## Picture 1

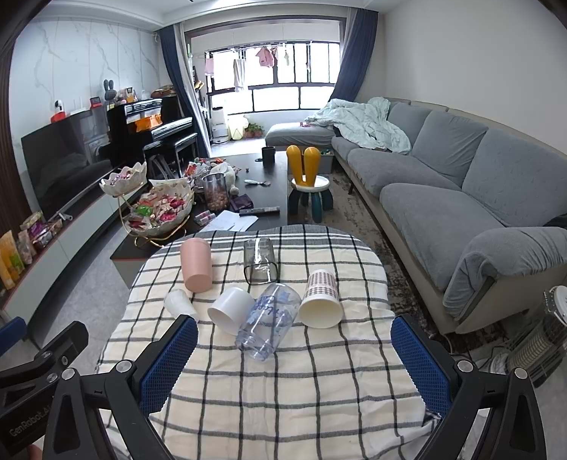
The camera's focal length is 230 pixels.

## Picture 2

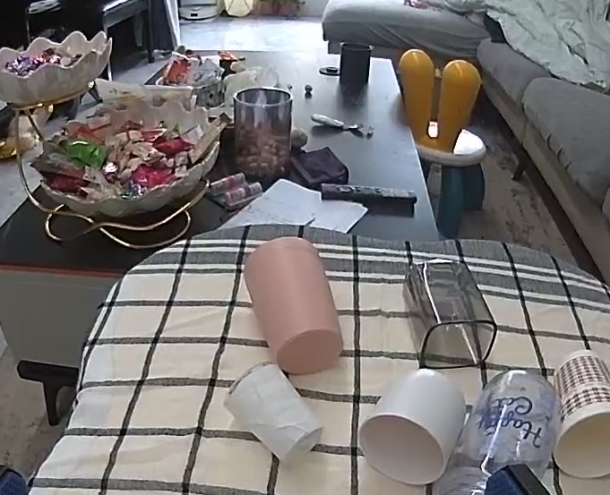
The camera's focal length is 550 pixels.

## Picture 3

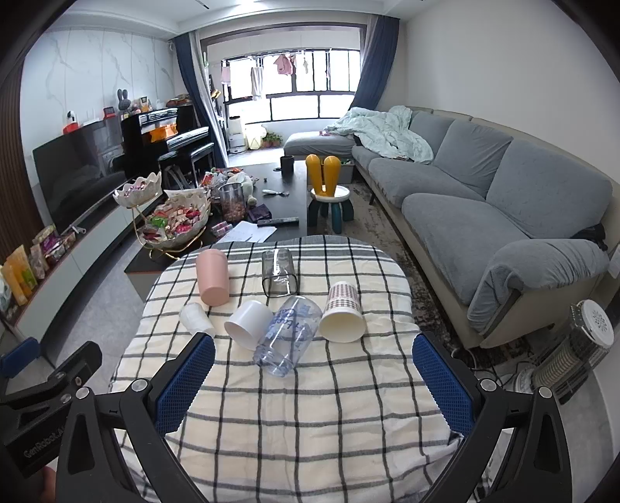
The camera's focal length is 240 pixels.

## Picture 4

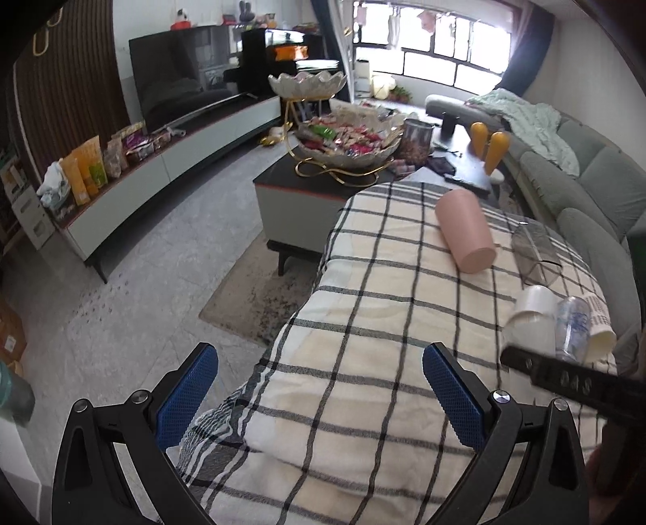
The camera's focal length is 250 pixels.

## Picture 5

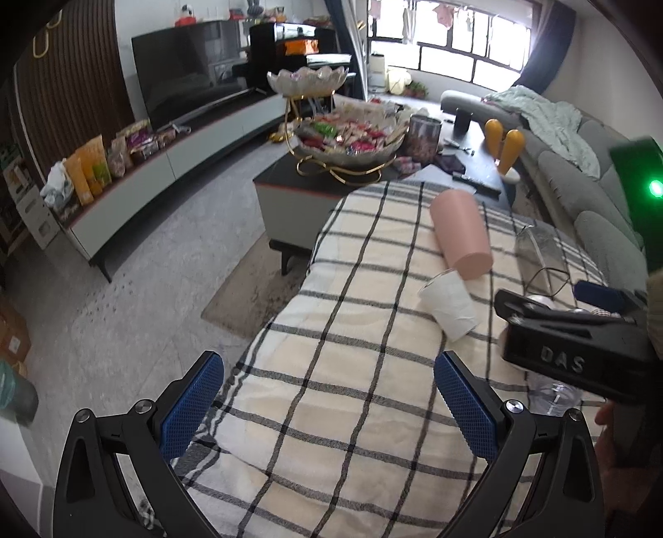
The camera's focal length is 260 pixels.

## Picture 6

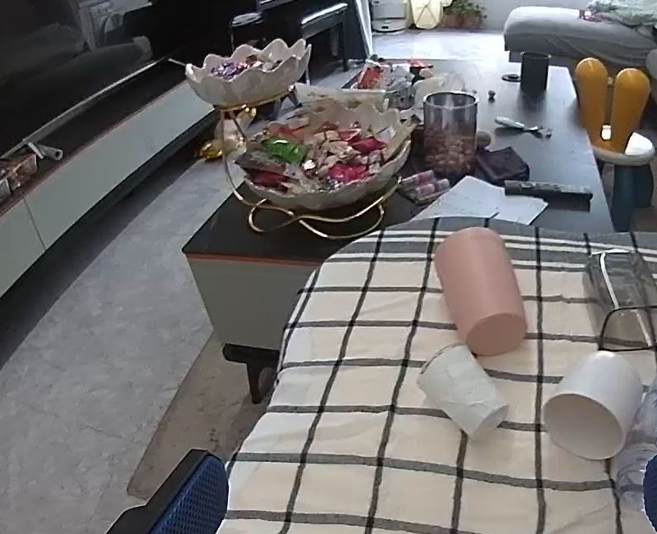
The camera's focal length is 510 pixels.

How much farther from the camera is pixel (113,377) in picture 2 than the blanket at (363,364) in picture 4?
0.21 meters

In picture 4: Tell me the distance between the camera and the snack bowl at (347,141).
0.57 meters

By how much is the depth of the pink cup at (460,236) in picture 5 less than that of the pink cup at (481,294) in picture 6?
0.15 meters

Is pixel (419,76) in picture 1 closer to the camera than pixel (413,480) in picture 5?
no

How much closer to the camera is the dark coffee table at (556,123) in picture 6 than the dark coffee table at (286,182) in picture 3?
0.18 meters

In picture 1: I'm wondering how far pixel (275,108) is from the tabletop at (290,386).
4.79 meters

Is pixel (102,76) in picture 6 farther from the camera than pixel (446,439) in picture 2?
yes

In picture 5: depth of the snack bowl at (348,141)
0.56 meters

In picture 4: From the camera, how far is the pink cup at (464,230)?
0.28 meters

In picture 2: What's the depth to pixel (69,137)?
0.78 meters

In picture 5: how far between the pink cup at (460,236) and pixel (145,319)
1.07 meters

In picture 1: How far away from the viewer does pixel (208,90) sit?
3.82 meters

